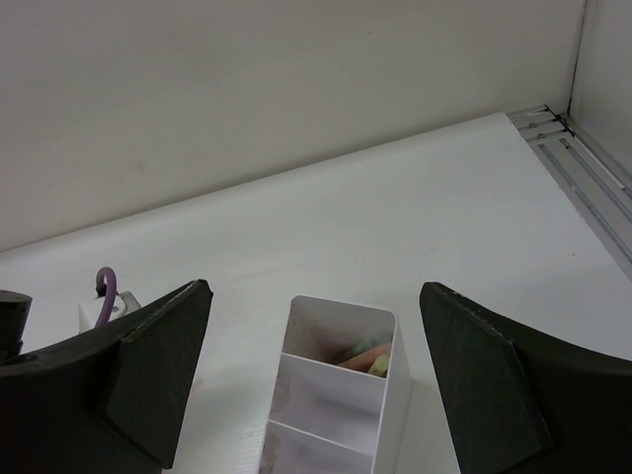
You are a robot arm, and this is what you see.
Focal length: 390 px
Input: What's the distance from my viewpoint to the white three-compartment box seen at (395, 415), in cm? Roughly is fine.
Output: Approx. 33 cm
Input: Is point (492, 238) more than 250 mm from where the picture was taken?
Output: Yep
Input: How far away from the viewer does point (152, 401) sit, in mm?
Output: Approx. 101 mm
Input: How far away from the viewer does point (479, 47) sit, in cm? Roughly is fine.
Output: Approx. 55 cm
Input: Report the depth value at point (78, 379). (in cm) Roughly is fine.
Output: Approx. 7 cm
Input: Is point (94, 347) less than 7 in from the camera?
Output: Yep
